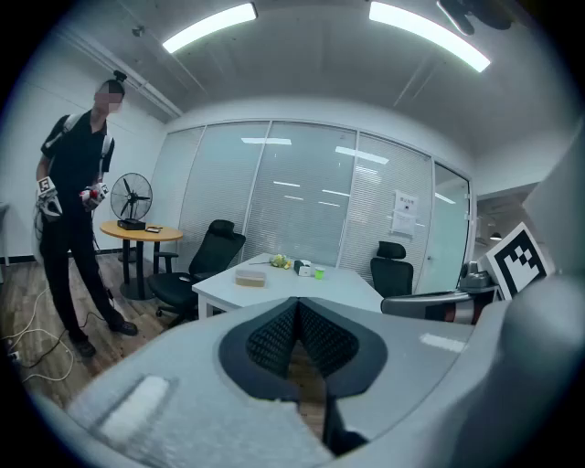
What's the range from the camera to pixel (278, 239)? [metres] Answer in a sentence. -> The estimated depth of pixel (278, 239) from the camera is 1.5 metres.
What's the range from the camera to pixel (246, 111)? [metres] Answer in a sentence. -> In this image, the depth of pixel (246, 111) is roughly 1.5 metres.
Need to know the nearer one: pixel (232, 140) or pixel (311, 293). Answer in a sentence. -> Of pixel (232, 140) and pixel (311, 293), nearest the camera position is pixel (311, 293).
Identify whichever of pixel (349, 156) and pixel (177, 192) lies farther from the camera. Answer in a sentence. -> Comparing how far pixel (349, 156) and pixel (177, 192) are from the camera, the farther is pixel (177, 192).
the depth at pixel (307, 207)? [metres] Answer in a sentence. -> Seen from the camera, pixel (307, 207) lies at a depth of 1.4 metres.
Find the distance between pixel (232, 140) and pixel (311, 293). [metres] Answer in a sentence. -> A straight line from pixel (232, 140) to pixel (311, 293) would be 2.0 metres long.
